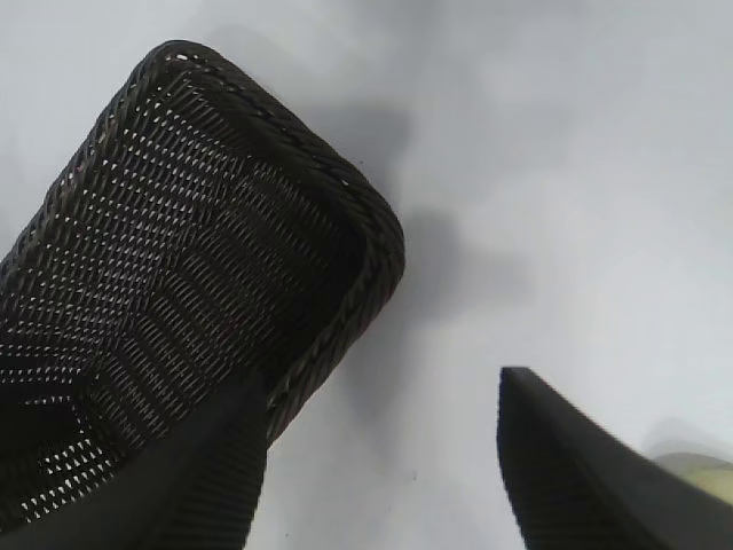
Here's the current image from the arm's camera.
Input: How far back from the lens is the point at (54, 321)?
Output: roughly 35.8 cm
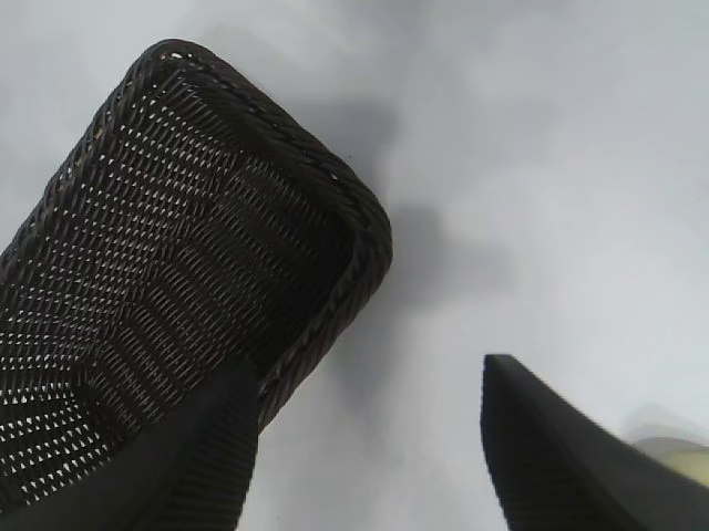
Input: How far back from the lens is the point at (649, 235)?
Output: roughly 30.2 cm
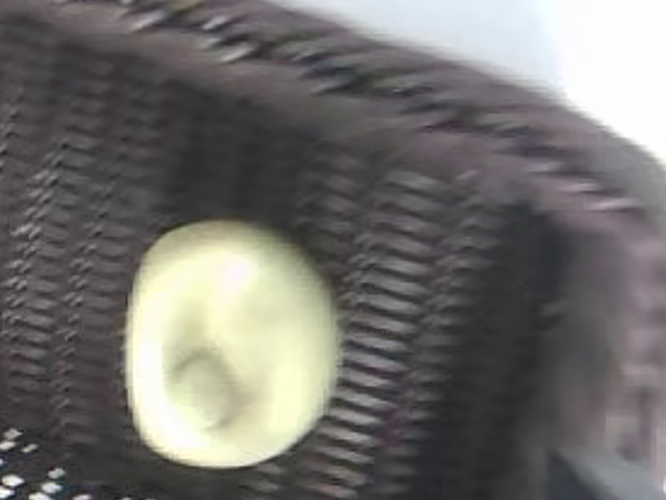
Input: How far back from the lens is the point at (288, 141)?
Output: roughly 30.6 cm
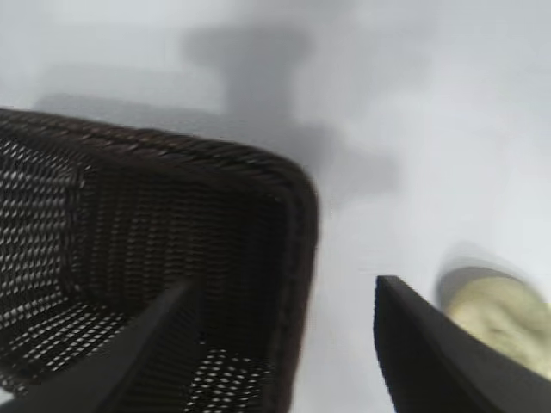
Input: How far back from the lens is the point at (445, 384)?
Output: roughly 7.5 cm
